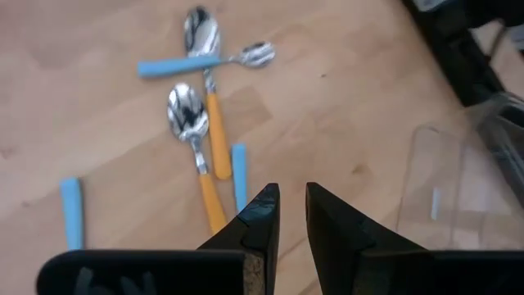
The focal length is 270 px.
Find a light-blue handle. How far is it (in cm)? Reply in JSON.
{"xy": [162, 68], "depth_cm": 28.5}
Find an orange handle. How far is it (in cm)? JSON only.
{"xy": [217, 131], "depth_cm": 29.5}
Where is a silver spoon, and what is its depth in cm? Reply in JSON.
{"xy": [188, 119], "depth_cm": 27.8}
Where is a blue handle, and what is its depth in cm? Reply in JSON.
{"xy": [239, 147], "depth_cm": 29.7}
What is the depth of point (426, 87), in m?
0.398
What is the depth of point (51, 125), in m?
0.257
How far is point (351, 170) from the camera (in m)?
0.342
